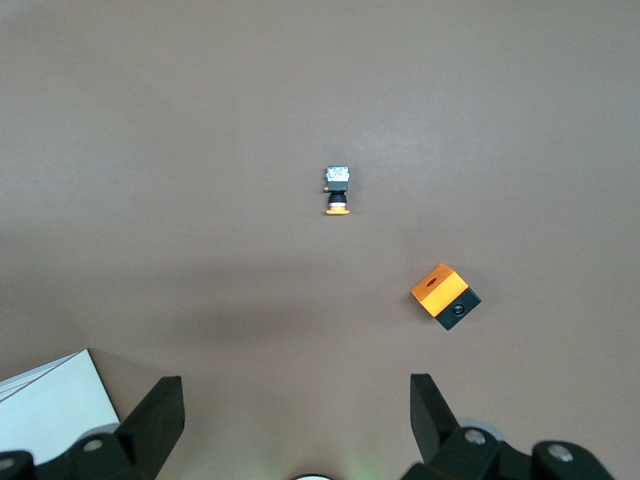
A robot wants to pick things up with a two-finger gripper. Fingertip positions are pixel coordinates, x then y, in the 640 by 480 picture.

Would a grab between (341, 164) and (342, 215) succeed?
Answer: Yes

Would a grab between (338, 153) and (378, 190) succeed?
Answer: No

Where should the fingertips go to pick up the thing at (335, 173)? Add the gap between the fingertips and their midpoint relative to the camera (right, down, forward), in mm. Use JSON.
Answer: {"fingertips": [[322, 190], [352, 190]], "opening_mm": 50, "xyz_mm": [25, -85, 642]}

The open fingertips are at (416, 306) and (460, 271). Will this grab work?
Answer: Yes

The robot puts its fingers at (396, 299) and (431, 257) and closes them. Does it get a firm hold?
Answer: No

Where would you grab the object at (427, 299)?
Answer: [[424, 315], [466, 277]]

